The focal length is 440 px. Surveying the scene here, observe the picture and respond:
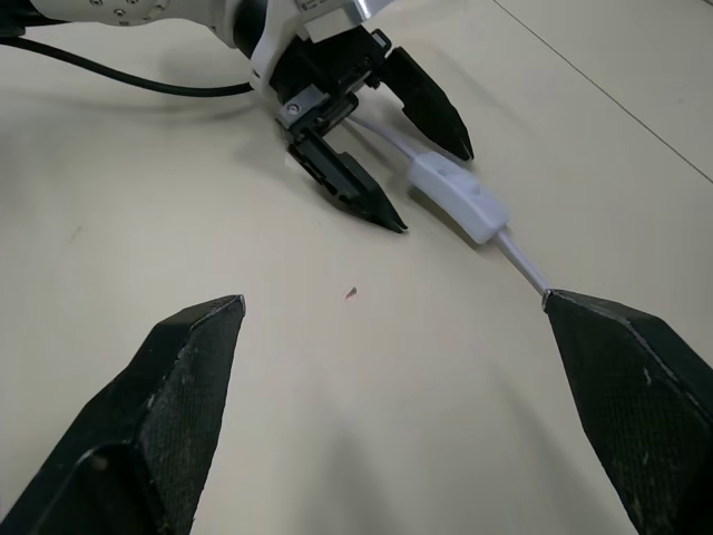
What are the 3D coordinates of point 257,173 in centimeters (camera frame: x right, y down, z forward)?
(-5.3, -5.3, 25.1)

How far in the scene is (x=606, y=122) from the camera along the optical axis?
297mm

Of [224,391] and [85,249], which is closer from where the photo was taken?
[224,391]

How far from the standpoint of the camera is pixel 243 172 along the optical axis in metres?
0.25

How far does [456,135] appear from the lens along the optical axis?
260 millimetres

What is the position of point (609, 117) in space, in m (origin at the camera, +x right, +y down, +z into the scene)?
(0.179, -0.103, 0.300)

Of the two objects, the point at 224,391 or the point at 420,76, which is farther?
the point at 420,76

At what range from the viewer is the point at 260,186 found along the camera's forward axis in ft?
0.81

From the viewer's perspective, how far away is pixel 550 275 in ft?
0.73

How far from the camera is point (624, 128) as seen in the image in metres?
0.29

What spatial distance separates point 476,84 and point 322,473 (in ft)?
0.89

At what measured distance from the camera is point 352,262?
8.83 inches

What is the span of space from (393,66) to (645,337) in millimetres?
226

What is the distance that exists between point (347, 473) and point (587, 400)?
11.2 centimetres

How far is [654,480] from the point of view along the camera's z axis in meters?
0.07

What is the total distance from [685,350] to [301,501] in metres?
0.14

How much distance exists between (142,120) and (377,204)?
0.15 meters

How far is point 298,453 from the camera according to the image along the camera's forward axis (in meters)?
0.17

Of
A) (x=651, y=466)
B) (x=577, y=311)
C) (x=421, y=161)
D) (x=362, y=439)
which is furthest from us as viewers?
(x=421, y=161)

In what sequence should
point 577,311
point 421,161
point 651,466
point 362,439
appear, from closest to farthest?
point 651,466
point 577,311
point 362,439
point 421,161

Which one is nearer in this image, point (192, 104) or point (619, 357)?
point (619, 357)

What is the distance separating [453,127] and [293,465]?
20.0 centimetres

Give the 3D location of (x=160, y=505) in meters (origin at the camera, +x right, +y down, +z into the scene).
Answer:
(-0.027, 0.034, 0.062)
